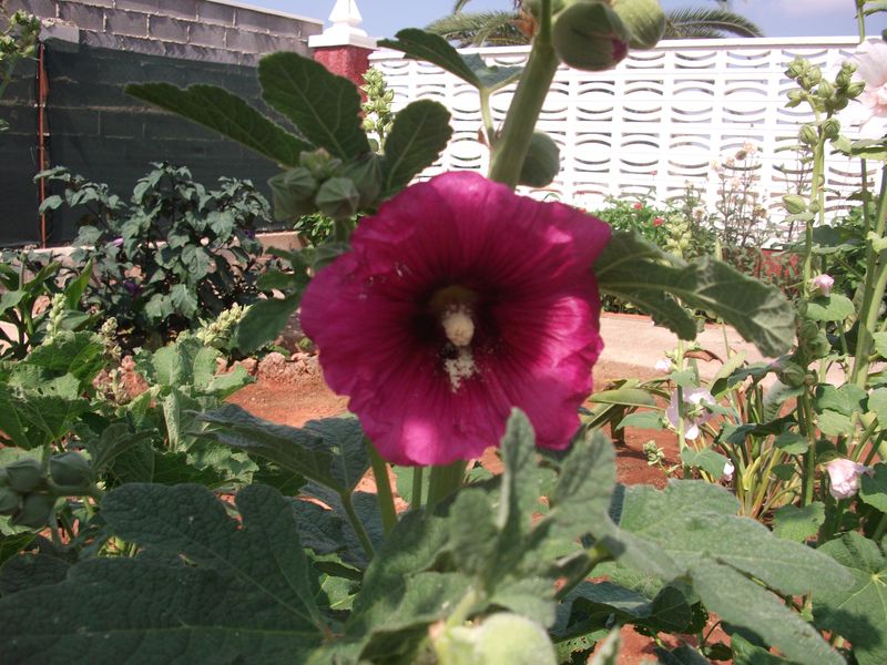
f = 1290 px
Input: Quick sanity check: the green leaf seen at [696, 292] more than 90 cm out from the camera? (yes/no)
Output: no
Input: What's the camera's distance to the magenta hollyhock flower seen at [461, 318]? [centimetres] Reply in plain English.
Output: Looks like 46.6 cm.
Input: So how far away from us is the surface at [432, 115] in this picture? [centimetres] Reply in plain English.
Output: About 46.2 cm from the camera.
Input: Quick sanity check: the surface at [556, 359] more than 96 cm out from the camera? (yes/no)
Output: no
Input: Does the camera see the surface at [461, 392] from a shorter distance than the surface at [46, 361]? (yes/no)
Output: yes
